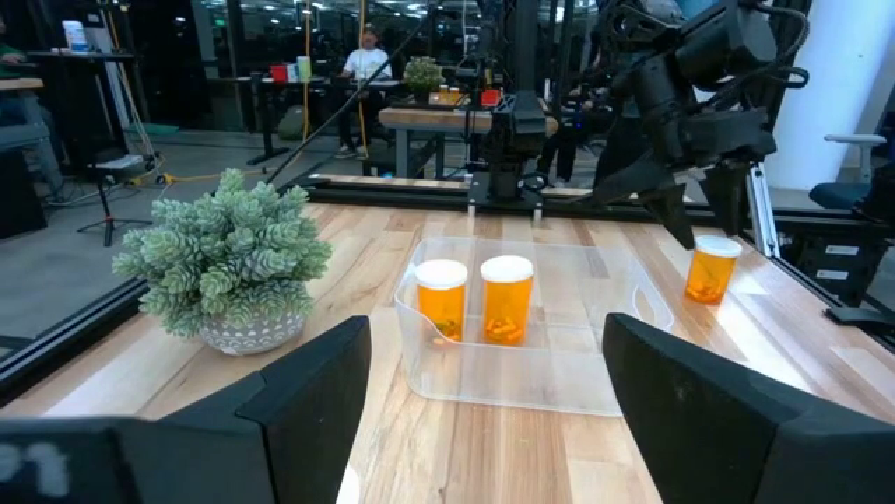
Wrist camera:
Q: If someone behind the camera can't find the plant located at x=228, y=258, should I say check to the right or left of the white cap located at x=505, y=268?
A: left
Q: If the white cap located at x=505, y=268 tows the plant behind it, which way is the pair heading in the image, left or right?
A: right
